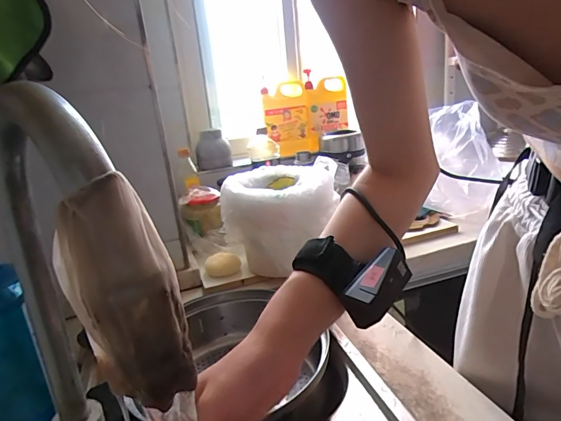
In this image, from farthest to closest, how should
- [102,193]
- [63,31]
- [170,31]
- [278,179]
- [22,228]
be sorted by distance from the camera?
[170,31]
[278,179]
[63,31]
[22,228]
[102,193]

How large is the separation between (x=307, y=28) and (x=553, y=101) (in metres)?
1.070

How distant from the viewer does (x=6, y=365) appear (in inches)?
17.86

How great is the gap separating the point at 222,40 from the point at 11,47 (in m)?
0.780

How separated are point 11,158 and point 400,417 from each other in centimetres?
46.8

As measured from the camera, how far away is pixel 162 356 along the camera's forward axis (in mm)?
160

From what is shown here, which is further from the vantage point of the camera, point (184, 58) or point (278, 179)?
point (184, 58)

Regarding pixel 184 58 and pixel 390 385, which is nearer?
pixel 390 385

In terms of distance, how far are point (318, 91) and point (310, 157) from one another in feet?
0.765

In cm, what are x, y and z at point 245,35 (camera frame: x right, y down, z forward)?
(-10.5, -52.5, 115.5)

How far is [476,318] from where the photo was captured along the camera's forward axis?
48.4 cm

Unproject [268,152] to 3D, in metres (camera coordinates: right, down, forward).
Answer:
(-0.034, -0.166, 1.091)

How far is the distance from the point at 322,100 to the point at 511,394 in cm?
94.4

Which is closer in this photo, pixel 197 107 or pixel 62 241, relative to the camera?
pixel 62 241

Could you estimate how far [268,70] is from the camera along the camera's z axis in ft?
3.869

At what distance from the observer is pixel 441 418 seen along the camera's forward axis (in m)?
0.450

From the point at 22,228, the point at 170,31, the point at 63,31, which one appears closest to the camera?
the point at 22,228

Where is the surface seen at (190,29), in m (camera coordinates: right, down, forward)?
(-0.251, -0.505, 1.068)

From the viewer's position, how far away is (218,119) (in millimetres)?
1199

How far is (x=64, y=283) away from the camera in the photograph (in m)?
0.163

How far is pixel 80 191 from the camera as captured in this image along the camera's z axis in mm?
155

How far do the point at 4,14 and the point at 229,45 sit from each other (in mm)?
782

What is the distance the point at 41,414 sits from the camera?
0.478m
